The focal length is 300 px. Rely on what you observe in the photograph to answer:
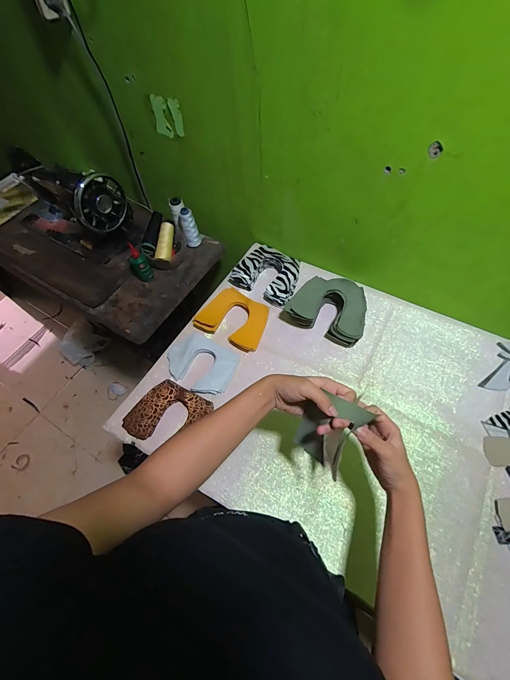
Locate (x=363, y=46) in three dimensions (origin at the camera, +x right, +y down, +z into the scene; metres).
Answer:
(0.156, -0.422, 0.427)

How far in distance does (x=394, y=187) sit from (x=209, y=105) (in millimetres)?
439

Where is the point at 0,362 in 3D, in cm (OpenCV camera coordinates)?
(-147.3, 12.9, 171.9)

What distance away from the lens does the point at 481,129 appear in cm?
42.7

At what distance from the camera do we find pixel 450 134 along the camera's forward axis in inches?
17.73

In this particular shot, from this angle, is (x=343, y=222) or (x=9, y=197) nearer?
(x=343, y=222)

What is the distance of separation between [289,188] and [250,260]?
19.3cm

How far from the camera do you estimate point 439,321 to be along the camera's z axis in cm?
70.6

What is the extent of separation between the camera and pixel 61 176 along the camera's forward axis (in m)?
0.75

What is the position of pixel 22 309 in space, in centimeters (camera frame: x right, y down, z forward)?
(-142.3, -18.4, 181.8)

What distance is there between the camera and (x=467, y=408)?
1.956 feet

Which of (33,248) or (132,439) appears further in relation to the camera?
(33,248)

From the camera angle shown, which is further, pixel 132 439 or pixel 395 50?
pixel 132 439

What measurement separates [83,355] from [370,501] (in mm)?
1477

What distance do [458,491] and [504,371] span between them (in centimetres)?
27.8

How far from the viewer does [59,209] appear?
0.95 m

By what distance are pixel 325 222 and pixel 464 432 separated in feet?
1.72

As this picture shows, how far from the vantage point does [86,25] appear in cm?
62.7

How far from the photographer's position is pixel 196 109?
26.46 inches

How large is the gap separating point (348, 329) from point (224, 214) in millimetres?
521

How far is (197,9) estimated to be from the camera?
51.7 cm

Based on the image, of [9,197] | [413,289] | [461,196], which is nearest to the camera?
[461,196]

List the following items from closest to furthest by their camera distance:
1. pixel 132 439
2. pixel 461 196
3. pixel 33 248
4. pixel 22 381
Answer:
pixel 461 196 → pixel 132 439 → pixel 33 248 → pixel 22 381
